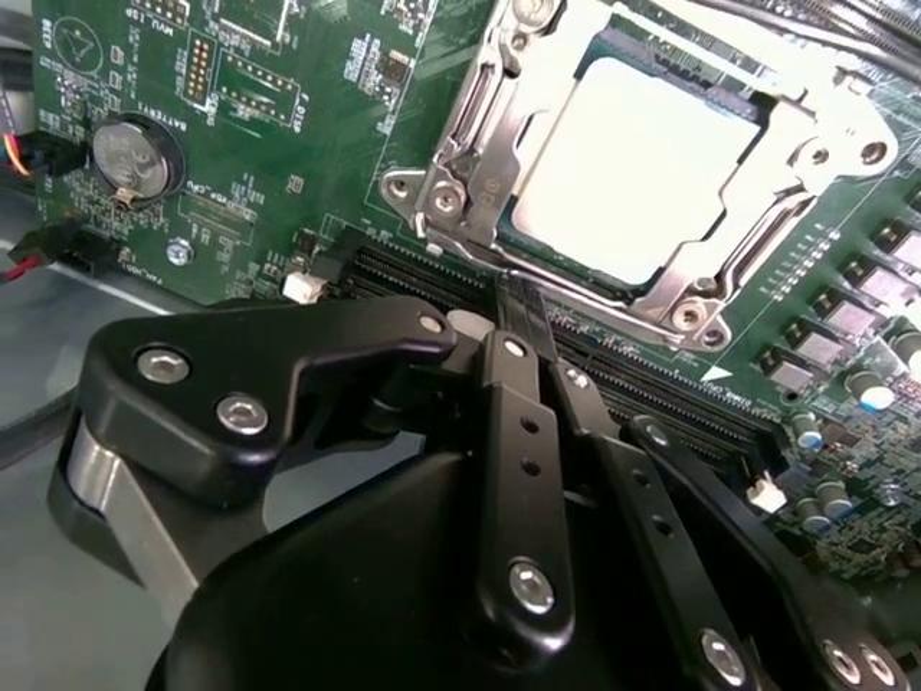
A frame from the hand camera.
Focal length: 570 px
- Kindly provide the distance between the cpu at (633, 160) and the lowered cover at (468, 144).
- It comes to 4 centimeters.
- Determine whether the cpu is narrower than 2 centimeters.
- nope
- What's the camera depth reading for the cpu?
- The depth is 13 centimeters.
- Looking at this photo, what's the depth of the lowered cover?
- Roughly 13 centimeters from the viewpoint.
